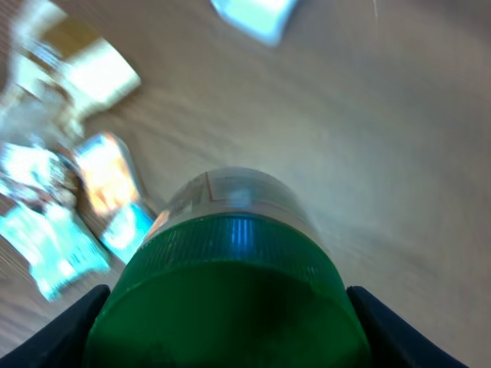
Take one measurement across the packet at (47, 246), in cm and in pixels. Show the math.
Real span ≈ 7.0 cm
Edge pixels: (27, 261), (82, 223)
Span in the image = √((82 − 27)² + (261 − 223)²) = 67 px
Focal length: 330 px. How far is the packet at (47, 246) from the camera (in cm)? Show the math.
Distance from the camera = focal length × real span / span in the image = 330 × 7.0 / 67 = 34.5 cm
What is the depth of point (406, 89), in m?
0.365
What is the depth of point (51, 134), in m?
0.337
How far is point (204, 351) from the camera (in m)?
0.067
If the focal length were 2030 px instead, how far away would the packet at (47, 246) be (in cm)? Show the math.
Distance from the camera = focal length × real span / span in the image = 2030 × 7.0 / 67 = 212.1 cm
